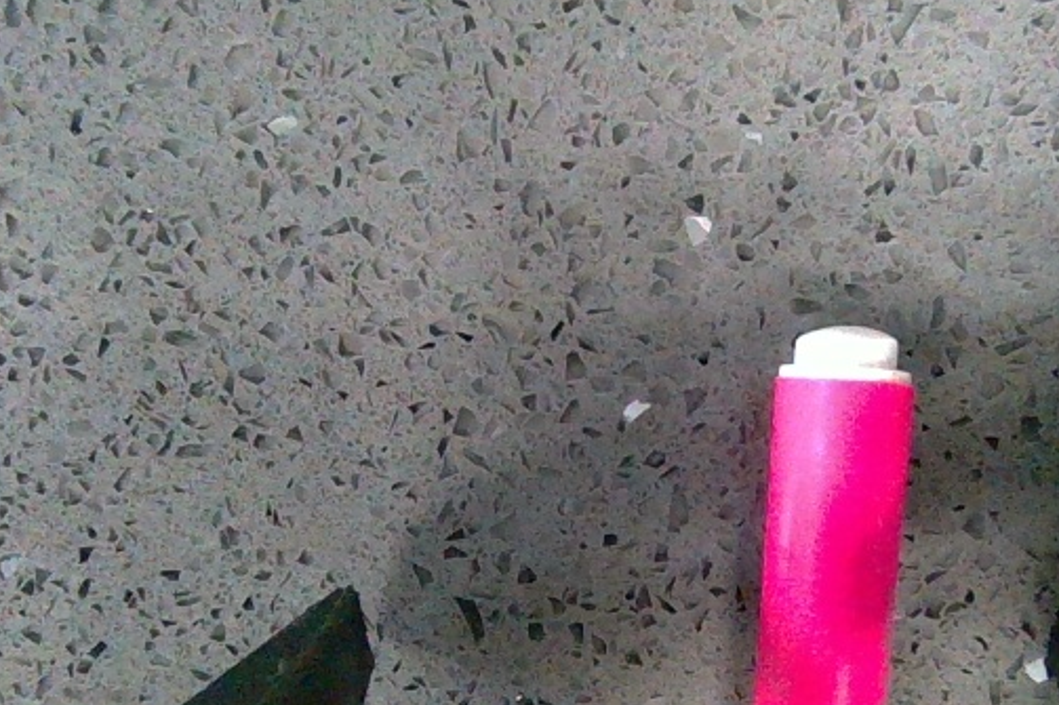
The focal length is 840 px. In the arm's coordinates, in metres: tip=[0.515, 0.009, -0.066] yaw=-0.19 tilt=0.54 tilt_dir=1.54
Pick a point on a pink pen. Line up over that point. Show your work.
Pink pen: at (845, 403)
Spot straight below the gripper: (694, 617)
Offset right in the image ≈ 0.015 m
Offset up in the image ≈ 0.025 m
Image right, in the arm's axes = (cos(yaw), sin(yaw)) = (cos(-0.19), sin(-0.19)) = (0.982, -0.189)
Image up, in the arm's axes = (-sin(yaw), cos(yaw)) = (0.189, 0.982)
Move = offset right × image right + offset up × image up = 0.015 × (0.982, -0.189) + 0.025 × (0.189, 0.982) = (0.019, 0.022) m
New position = tip + move = (0.515, 0.009) + (0.019, 0.022) = (0.534, 0.031) m
Distance to move = √(0.019² + 0.022²) = 0.029 m
Lined up before moving (within 0.02 m)? 0.029 ≥ 0.02, so no
